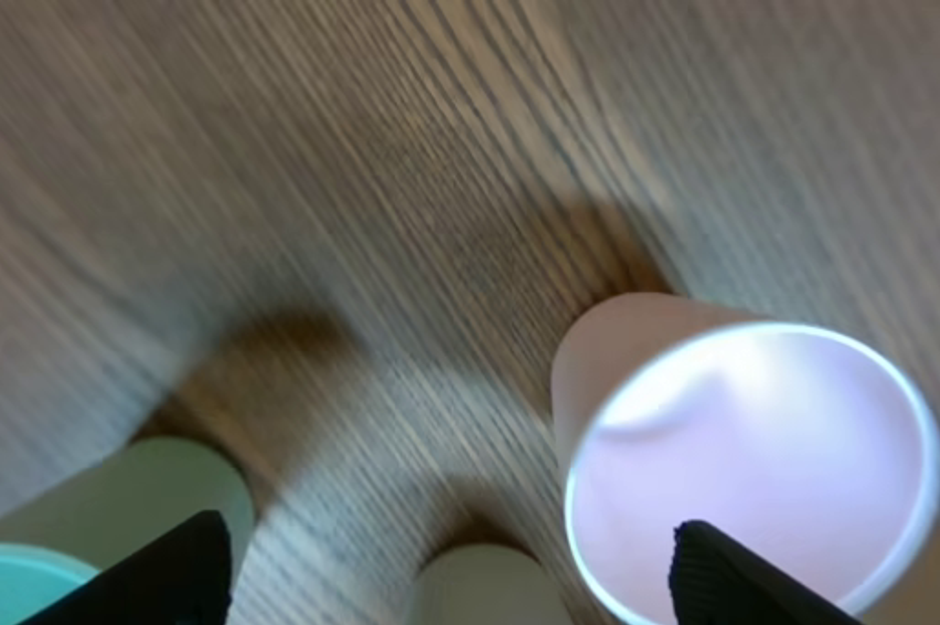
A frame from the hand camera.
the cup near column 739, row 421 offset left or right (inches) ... 3.5 to the right
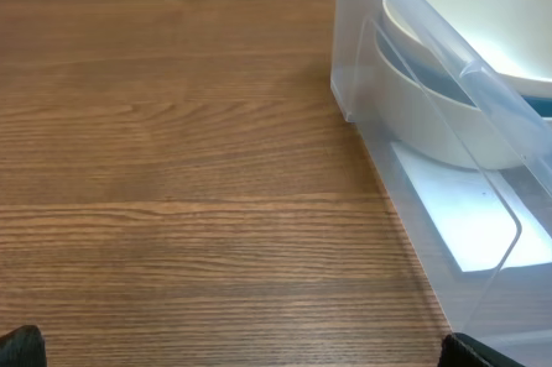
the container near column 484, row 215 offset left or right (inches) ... 6.5 to the right
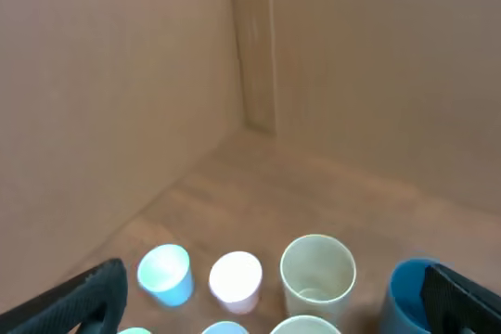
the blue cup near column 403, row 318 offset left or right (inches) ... 5.3 to the right
